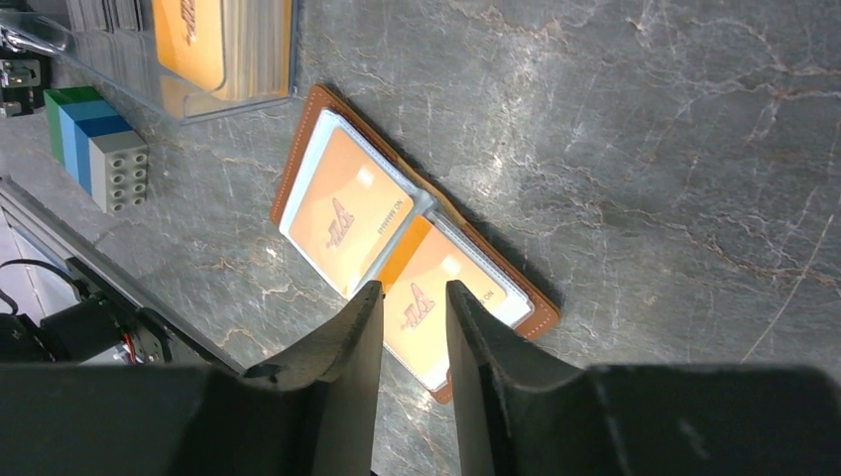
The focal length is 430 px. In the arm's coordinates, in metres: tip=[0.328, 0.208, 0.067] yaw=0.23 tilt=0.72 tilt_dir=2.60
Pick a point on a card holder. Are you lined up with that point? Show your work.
Card holder: pixel (433, 223)
Where the gripper would land if it went straight down: (476, 240)
Error right in the image: about -0.020 m
Error up in the image: about 0.005 m
Image right, in the arm's axes = (cos(yaw), sin(yaw)) = (cos(0.23), sin(0.23)) = (0.974, 0.228)
Image up, in the arm's axes = (-sin(yaw), cos(yaw)) = (-0.228, 0.974)
Move = error right * image right + error up * image up = -0.020 * (0.974, 0.228) + 0.005 * (-0.228, 0.974) = (-0.021, 0.000) m
New position = tip + move = (0.328, 0.208) + (-0.021, 0.000) = (0.307, 0.208) m
Distance to move = sqrt((-0.021)^2 + 0.000^2) = 0.021 m
Lined up (within 0.02 m)? 0.021 >= 0.02, so no
